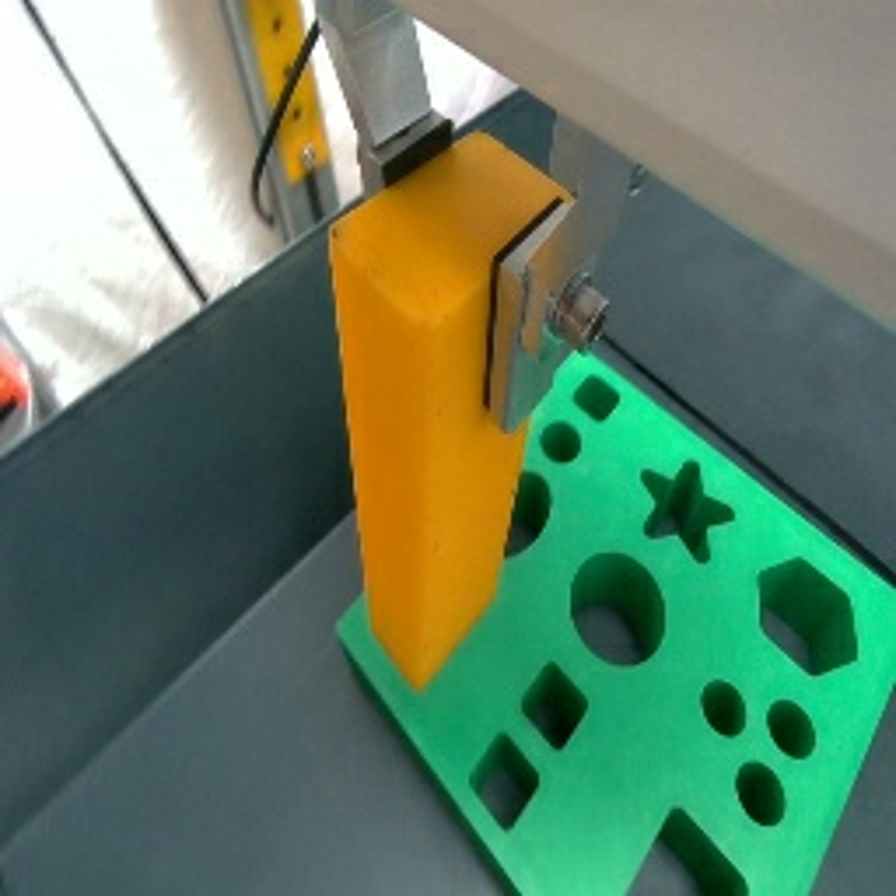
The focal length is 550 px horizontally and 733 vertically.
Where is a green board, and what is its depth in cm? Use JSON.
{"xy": [666, 659], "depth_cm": 29.1}
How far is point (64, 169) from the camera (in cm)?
30.4
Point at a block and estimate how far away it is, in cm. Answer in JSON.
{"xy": [411, 267], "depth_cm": 11.4}
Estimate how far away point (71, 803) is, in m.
0.32
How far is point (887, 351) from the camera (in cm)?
35.0
